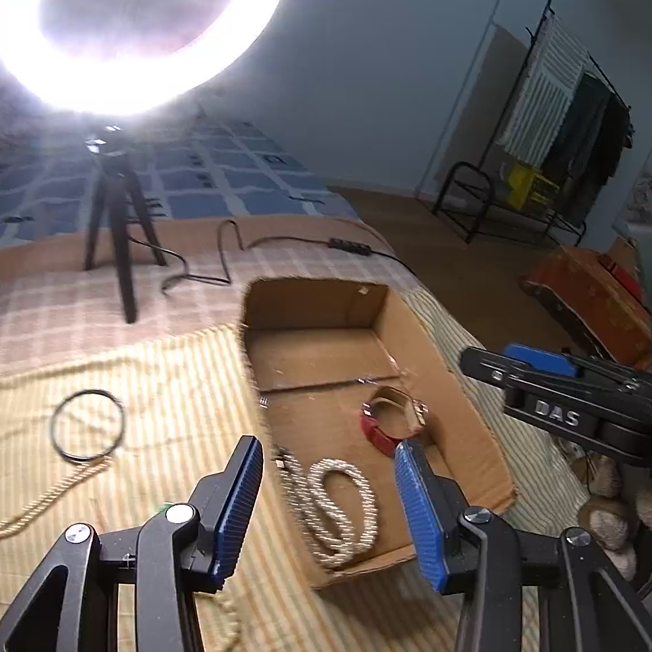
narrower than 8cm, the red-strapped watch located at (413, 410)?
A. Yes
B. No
A. Yes
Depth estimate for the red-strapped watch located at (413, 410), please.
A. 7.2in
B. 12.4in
B. 12.4in
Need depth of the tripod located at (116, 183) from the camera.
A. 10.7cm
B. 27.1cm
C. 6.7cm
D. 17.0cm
B. 27.1cm
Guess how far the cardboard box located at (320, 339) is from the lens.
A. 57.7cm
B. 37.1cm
B. 37.1cm
